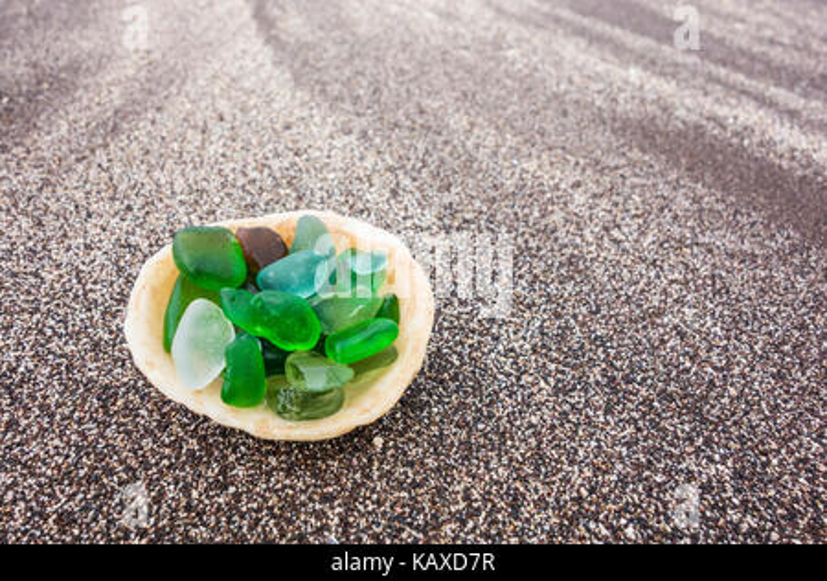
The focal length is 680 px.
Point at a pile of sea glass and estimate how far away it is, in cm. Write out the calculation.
Pixel: (278, 317)
Edges: (169, 298), (396, 337)
Apparent span = √((396 − 169)² + (337 − 298)²) = 230 px
Real span ≈ 6.3 cm
Depth = focal length × real span ÷ apparent span = 680 × 6.3 ÷ 230 = 18.6 cm
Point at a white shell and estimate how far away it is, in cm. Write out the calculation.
Pixel: (263, 418)
Edges: (131, 348), (432, 322)
Apparent span = √((432 − 131)² + (348 − 322)²) = 302 px
Real span ≈ 8.4 cm
Depth = focal length × real span ÷ apparent span = 680 × 8.4 ÷ 302 = 18.9 cm
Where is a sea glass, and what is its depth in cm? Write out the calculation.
Pixel: (201, 344)
Edges: (193, 390), (210, 302)
Apparent span = √((210 − 193)² + (390 − 302)²) = 90 px
Real span ≈ 2.4 cm
Depth = focal length × real span ÷ apparent span = 680 × 2.4 ÷ 90 = 18.1 cm
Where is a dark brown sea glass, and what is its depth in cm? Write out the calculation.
Pixel: (261, 247)
Edges: (236, 232), (282, 258)
Apparent span = √((282 − 236)² + (258 − 232)²) = 53 px
Real span ≈ 1.6 cm
Depth = focal length × real span ÷ apparent span = 680 × 1.6 ÷ 53 = 20.5 cm
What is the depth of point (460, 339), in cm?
24.0
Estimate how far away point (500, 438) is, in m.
0.21
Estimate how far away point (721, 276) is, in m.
0.27
